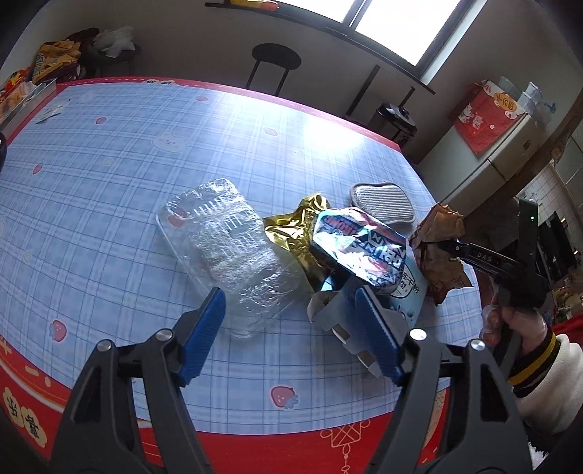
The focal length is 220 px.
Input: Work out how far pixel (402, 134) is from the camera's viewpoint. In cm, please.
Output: Approximately 107 centimeters.
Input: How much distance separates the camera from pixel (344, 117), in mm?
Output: Somewhere near 1367 millimeters.
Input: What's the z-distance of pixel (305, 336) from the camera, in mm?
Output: Looks like 225 millimeters.
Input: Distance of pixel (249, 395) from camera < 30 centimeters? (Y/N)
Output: Y.
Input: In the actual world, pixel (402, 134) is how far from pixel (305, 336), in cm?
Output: The distance is about 124 centimeters.
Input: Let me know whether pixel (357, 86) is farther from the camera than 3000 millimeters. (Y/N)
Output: N.
